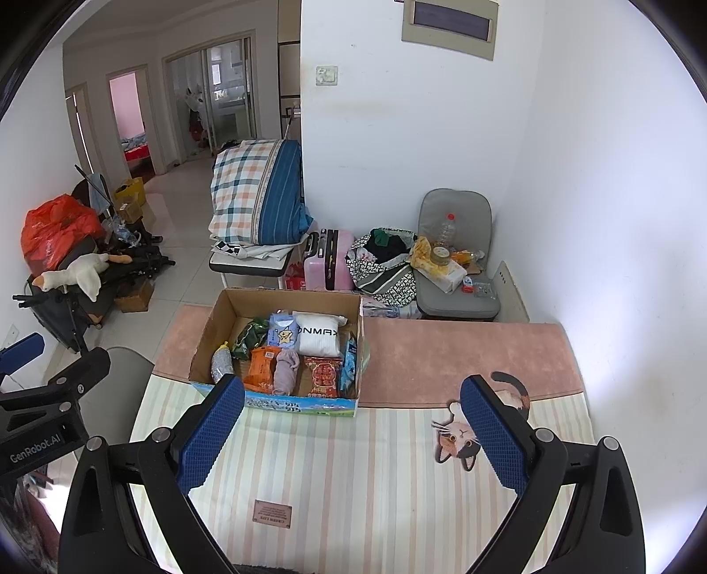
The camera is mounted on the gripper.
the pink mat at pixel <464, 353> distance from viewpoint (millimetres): 654
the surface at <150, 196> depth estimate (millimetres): 2867
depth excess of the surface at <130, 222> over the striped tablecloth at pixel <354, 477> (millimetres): 1133
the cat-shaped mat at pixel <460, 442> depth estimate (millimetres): 500
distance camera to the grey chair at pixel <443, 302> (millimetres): 1169
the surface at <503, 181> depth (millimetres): 1103
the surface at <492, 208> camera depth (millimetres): 1226
